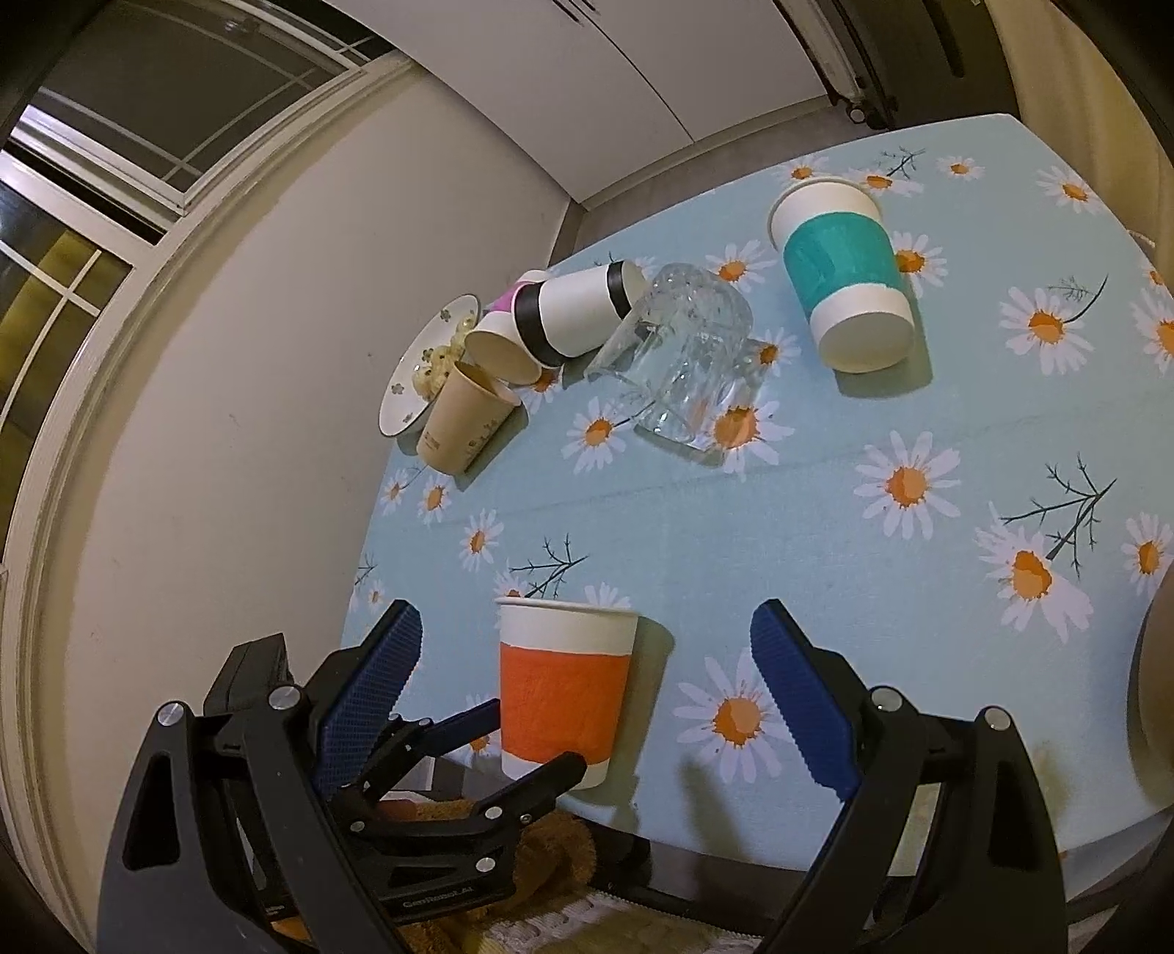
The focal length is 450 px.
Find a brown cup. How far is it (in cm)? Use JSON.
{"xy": [475, 402], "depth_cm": 35.8}
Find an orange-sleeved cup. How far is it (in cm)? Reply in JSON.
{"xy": [564, 654], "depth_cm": 18.7}
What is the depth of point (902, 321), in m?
0.156
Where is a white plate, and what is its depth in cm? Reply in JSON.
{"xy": [401, 409], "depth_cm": 56.1}
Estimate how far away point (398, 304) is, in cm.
88.4
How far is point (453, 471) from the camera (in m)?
0.396
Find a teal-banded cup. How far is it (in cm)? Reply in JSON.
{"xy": [825, 227], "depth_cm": 17.2}
